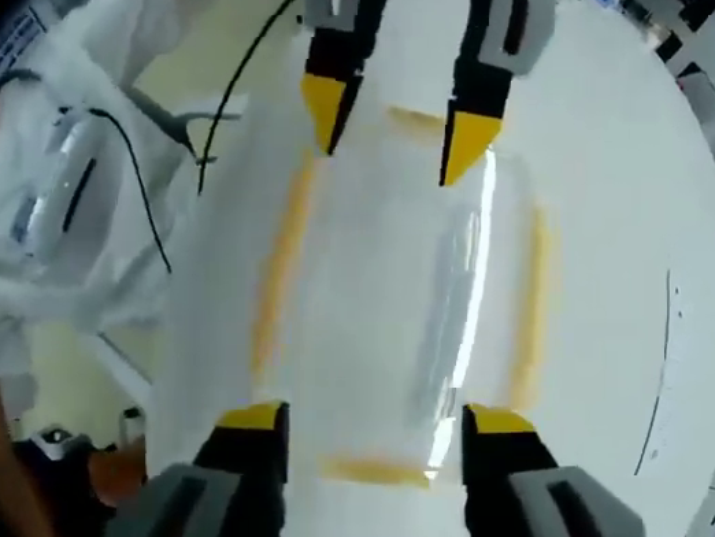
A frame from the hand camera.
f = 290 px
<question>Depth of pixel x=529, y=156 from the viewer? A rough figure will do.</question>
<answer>roughly 0.25 metres</answer>
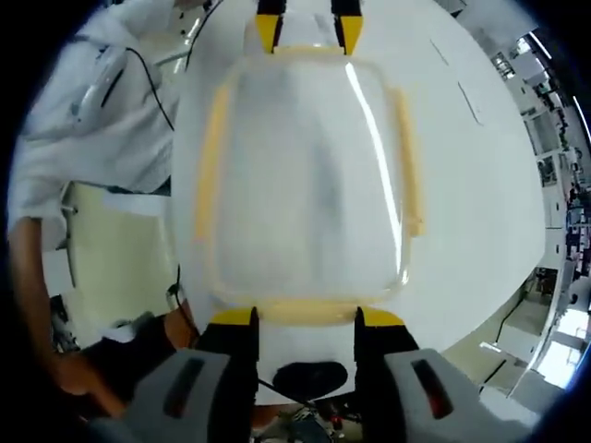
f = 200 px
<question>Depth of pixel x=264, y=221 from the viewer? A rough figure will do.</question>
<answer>roughly 0.21 metres</answer>
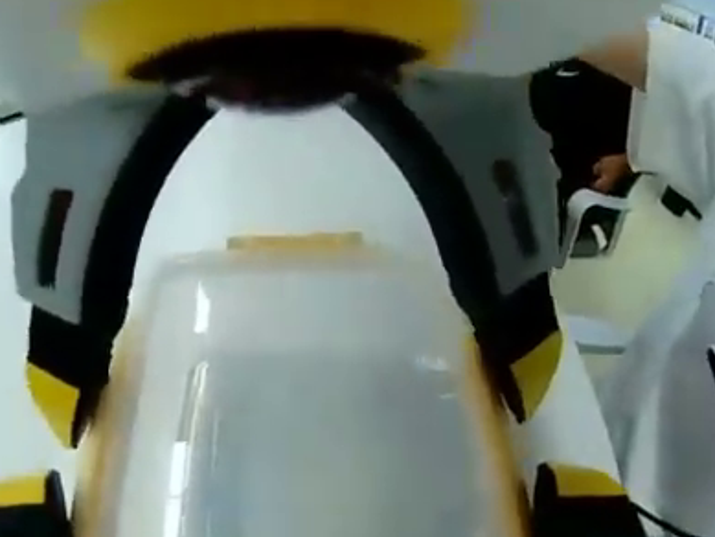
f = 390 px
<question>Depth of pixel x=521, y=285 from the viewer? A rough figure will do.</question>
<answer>roughly 0.10 metres</answer>
